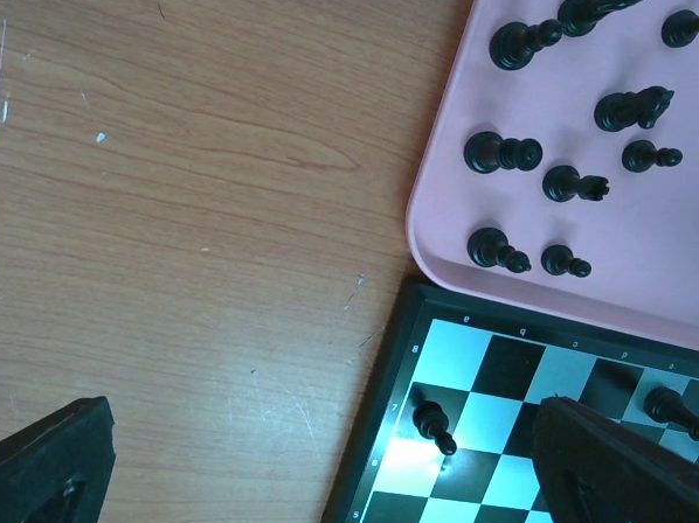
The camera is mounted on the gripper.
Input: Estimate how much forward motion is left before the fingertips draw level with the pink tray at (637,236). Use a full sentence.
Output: Depth-wise, along the approach, the pink tray at (637,236) lies in front of the fingers by 14.9 cm.
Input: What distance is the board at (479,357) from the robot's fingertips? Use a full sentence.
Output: The board at (479,357) sits 15.0 cm from the gripper's fingertips.
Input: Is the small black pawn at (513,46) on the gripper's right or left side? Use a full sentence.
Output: Aligning the TCP with the small black pawn at (513,46) requires a shift to the right.
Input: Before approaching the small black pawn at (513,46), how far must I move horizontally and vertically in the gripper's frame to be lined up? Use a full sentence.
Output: The sideways and vertical offset from the gripper's axis to the small black pawn at (513,46) is 8.0 cm right and 7.4 cm up.
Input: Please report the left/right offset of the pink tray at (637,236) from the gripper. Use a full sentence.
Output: The lateral shift required before the jaws line up with the pink tray at (637,236) is 16.4 cm right.
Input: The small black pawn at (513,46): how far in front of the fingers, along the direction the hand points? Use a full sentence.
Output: Ignoring sideways offset, the small black pawn at (513,46) is ahead of the fingertips along the approach axis by 14.1 cm.
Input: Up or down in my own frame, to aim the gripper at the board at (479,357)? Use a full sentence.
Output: For pointing at the board at (479,357), the required vertical shift in the tool frame is down.
